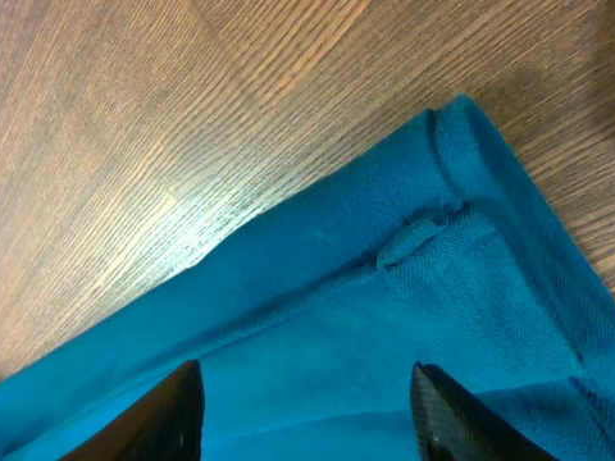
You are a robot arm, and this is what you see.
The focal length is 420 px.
### Tell me the distance between the camera and point (197, 304). Reply in plain English.
I'd estimate 19.7 cm.

### Please tell me whether point (226, 410) or point (258, 31) is farther from the camera. Reply in plain English.
Point (226, 410).

### Need the farther of point (31, 76) and point (13, 219) from the camera. Reply in plain English.
It's point (13, 219).

### Need to know the nearer one: point (54, 49) or point (165, 104). Reply in plain English.
I'd say point (165, 104).

### Estimate the true distance between point (226, 410) and point (54, 49). Reply in plain English.
Around 23.2 cm.

